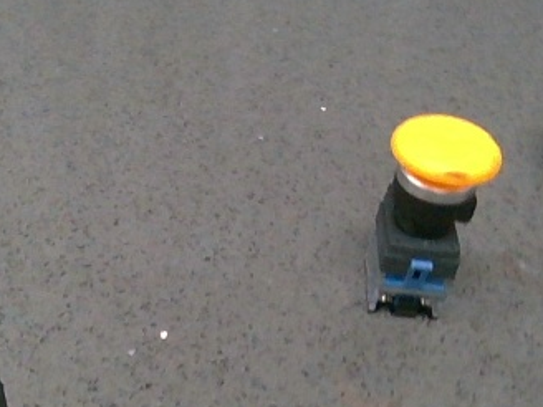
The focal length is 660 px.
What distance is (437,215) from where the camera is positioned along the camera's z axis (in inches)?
10.14

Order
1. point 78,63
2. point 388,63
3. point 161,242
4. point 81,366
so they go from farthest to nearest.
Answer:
point 388,63 → point 78,63 → point 161,242 → point 81,366

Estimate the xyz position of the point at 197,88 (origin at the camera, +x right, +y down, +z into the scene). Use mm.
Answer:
(-50, -76, 442)

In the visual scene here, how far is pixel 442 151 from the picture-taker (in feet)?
0.837

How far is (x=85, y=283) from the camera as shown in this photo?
0.281 metres

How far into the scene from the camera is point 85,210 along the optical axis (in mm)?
324

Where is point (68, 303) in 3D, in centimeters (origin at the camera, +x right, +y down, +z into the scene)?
(-8.6, 4.2, 27.1)

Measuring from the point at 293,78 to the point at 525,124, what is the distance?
151 mm

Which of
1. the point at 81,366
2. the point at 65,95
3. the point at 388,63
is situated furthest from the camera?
the point at 388,63

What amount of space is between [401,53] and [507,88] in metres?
0.081

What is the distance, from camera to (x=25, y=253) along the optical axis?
11.58 inches

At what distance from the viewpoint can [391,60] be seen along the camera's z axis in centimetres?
50.3

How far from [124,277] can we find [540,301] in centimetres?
18.4

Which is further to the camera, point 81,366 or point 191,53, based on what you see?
point 191,53

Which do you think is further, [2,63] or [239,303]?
[2,63]

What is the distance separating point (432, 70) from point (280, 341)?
0.293 meters

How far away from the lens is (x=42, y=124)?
1.281 ft

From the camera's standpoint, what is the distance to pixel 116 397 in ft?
0.769

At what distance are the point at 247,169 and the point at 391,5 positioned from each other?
29.7 centimetres

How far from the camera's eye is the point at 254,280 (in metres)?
0.294

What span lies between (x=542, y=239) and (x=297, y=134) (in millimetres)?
147

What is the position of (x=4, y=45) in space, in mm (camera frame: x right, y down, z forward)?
(-194, -115, 472)

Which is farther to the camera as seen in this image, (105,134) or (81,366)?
(105,134)
